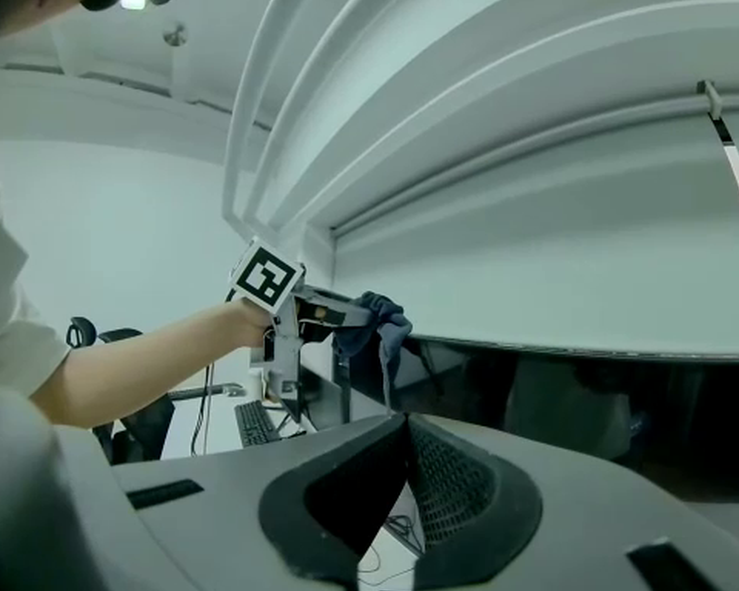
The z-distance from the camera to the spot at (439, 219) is 0.823 meters.
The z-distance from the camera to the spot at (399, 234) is 1.015 meters.
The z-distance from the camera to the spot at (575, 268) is 0.427 meters.
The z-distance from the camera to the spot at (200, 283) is 1.775 meters.
